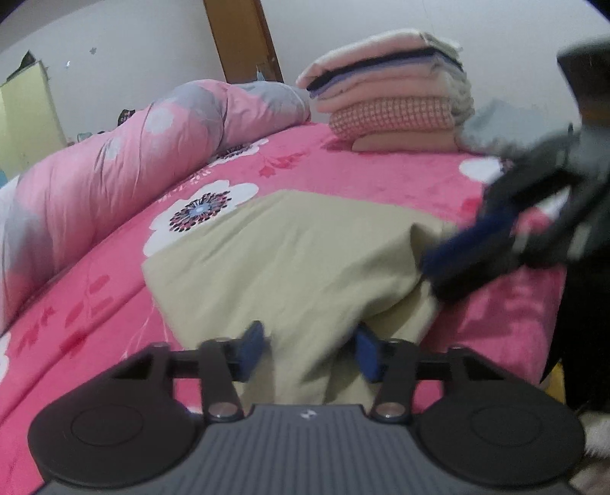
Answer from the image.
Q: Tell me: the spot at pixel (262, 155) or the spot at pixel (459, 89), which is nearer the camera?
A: spot at pixel (459, 89)
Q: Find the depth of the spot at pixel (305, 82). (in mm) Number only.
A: 522
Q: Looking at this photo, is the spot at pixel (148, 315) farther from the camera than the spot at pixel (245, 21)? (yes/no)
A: No.
